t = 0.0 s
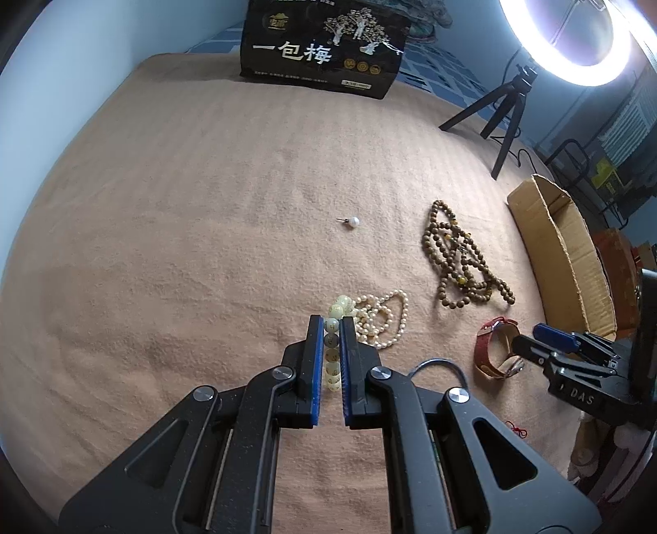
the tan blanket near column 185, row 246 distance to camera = 17.3 cm
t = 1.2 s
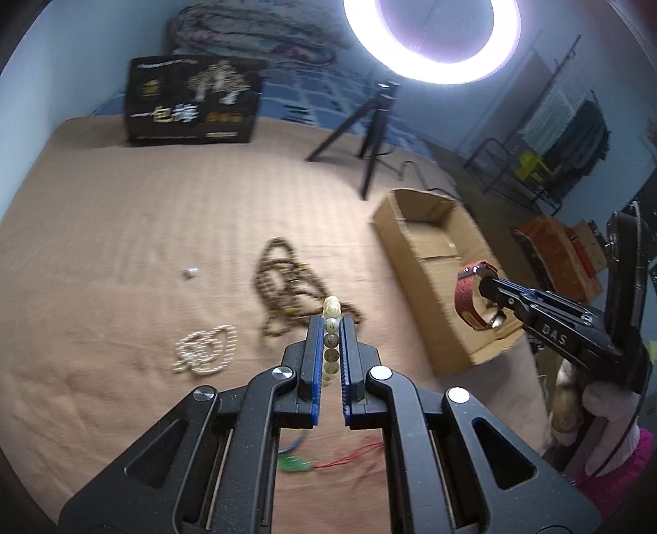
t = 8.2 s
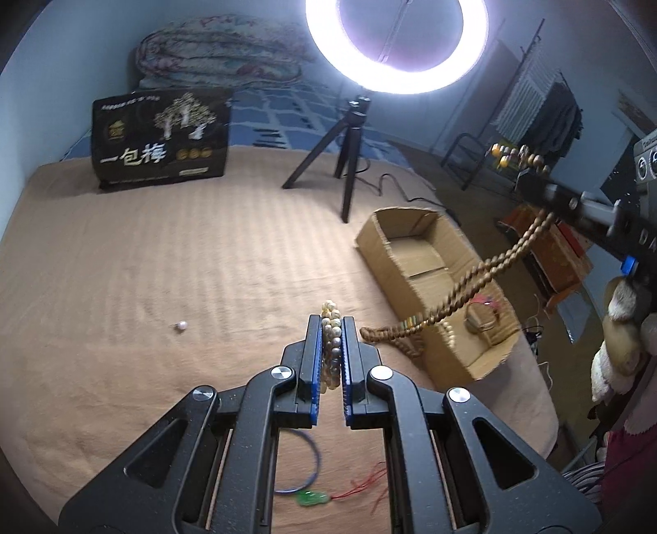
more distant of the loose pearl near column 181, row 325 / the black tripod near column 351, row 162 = the black tripod
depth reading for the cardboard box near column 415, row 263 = 39.0 cm
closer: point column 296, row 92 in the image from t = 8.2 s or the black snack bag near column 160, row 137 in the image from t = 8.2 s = the black snack bag near column 160, row 137 in the image from t = 8.2 s
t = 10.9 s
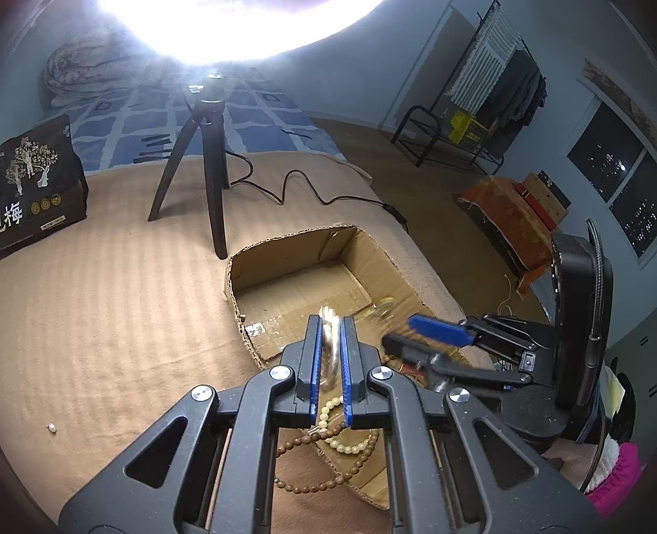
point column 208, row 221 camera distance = 30.6 cm
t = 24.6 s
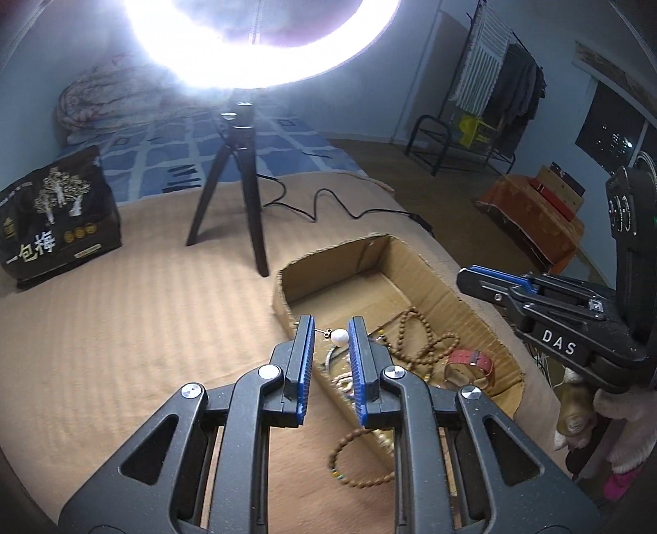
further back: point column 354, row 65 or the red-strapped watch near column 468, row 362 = point column 354, row 65
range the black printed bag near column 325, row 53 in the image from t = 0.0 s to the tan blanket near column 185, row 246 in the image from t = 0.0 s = 31.7 cm
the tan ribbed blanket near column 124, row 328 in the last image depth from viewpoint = 20.2 cm
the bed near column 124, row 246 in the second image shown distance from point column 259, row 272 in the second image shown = 16.9 cm
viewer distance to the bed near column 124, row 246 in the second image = 21.8 cm
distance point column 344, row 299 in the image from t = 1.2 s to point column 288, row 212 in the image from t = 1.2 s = 13.9 cm
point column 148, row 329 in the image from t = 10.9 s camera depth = 19.6 cm
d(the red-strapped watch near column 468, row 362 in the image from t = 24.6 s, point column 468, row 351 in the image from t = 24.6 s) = 1.4 cm
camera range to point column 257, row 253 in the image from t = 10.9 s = 23.2 cm
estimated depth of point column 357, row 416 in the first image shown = 6.3 cm
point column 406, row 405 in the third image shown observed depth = 6.1 cm
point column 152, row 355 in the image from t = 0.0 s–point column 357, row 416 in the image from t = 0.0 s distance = 15.0 cm
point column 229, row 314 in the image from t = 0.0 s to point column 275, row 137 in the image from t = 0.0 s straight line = 18.9 cm
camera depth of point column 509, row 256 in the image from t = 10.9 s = 129.2 cm
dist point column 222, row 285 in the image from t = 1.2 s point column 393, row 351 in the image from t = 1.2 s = 20.2 cm
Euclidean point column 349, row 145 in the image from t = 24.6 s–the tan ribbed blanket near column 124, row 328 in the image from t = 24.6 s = 174.9 cm
